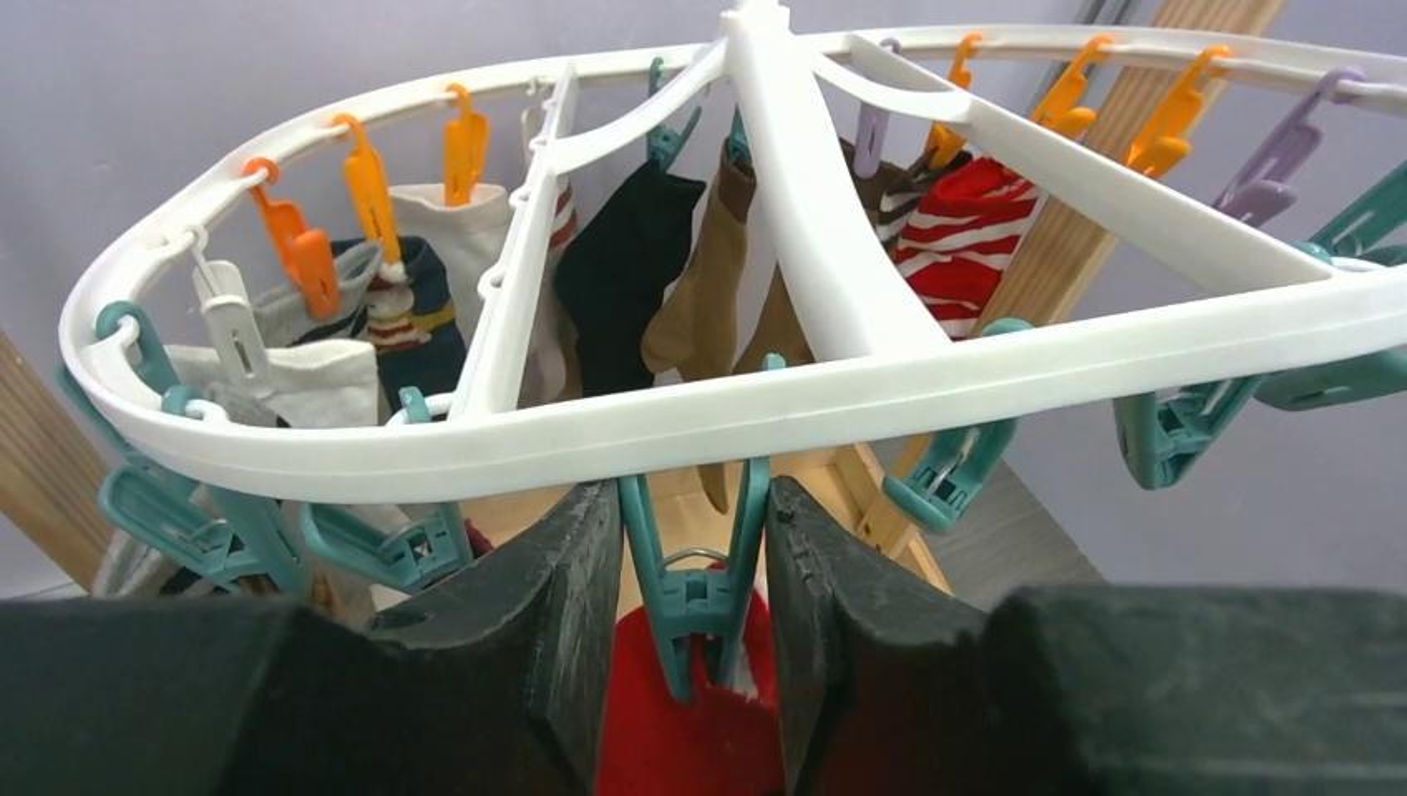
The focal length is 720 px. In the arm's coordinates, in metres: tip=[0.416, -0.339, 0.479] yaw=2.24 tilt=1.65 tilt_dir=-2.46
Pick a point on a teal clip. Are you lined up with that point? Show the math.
Teal clip: pixel (697, 606)
Going straight down, the gripper lands at: (691, 488)
Offset right in the picture ≈ 0.003 m
Offset up in the picture ≈ -0.020 m
Picture right, in the arm's axes = (cos(yaw), sin(yaw)) = (cos(2.24), sin(2.24)) = (-0.620, 0.784)
Picture up, in the arm's axes = (-sin(yaw), cos(yaw)) = (-0.784, -0.620)
Move = offset right × picture right + offset up × picture up = 0.003 × (-0.620, 0.784) + (-0.020) × (-0.784, -0.620) = (0.014, 0.015) m
New position = tip + move = (0.416, -0.339) + (0.014, 0.015) = (0.430, -0.324) m
Distance to move = √(0.014² + 0.015²) = 0.021 m
Lined up (within 0.02 m)? 0.021 ≥ 0.02, so no
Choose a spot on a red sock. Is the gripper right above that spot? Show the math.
Red sock: pixel (697, 730)
Going straight down, the gripper lands at: (691, 488)
Offset right in the picture ≈ 0.008 m
Offset up in the picture ≈ -0.033 m
Picture right, in the arm's axes = (cos(yaw), sin(yaw)) = (cos(2.24), sin(2.24)) = (-0.620, 0.784)
Picture up, in the arm's axes = (-sin(yaw), cos(yaw)) = (-0.784, -0.620)
Move = offset right × picture right + offset up × picture up = 0.008 × (-0.620, 0.784) + (-0.033) × (-0.784, -0.620) = (0.021, 0.027) m
New position = tip + move = (0.416, -0.339) + (0.021, 0.027) = (0.437, -0.312) m
Distance to move = √(0.021² + 0.027²) = 0.034 m
Lined up (within 0.02 m)? 0.034 ≥ 0.02, so no
